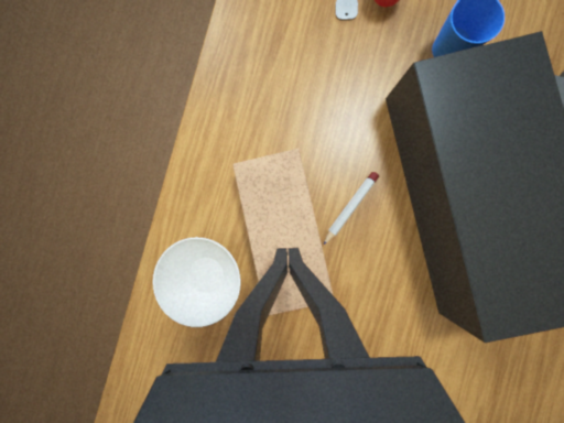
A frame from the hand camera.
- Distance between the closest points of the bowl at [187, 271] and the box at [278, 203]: 0.6in
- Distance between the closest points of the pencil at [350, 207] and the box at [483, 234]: 1.1in
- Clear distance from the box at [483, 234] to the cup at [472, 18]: 0.5in
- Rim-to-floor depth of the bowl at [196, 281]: 1.0in
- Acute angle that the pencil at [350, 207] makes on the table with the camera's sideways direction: 54 degrees
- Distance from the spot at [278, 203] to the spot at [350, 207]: 3.0in
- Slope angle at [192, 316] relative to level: 53 degrees
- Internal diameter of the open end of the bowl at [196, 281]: 3.3in
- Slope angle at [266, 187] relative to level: 0 degrees
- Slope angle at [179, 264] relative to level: 43 degrees
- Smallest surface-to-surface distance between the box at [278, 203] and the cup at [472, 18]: 6.8in
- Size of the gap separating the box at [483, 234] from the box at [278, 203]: 4.1in
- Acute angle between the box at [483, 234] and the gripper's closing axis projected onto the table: 80 degrees
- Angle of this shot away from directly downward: 3 degrees
